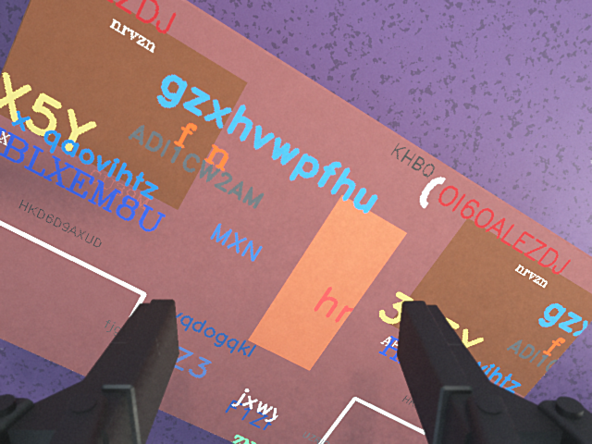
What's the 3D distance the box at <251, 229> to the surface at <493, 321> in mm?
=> The distance is about 99 mm.
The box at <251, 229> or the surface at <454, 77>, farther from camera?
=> It would be the surface at <454, 77>.
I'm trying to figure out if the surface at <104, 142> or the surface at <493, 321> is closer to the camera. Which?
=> The surface at <104, 142> is nearer.
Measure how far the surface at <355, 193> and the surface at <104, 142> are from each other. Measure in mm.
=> Somewhere around 85 mm.
